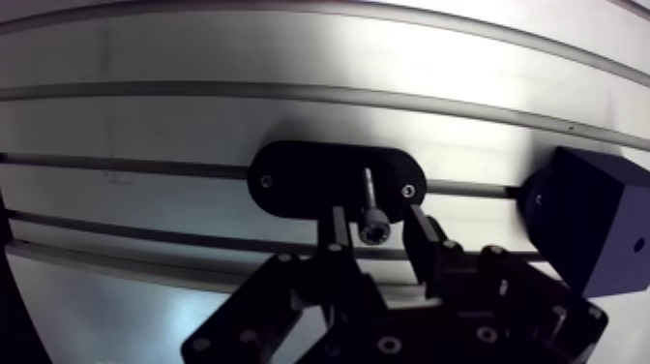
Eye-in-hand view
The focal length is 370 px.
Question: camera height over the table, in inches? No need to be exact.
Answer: 8

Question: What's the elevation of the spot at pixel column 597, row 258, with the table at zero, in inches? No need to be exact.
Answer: 3

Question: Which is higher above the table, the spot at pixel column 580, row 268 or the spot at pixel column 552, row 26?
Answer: spot at pixel column 580, row 268

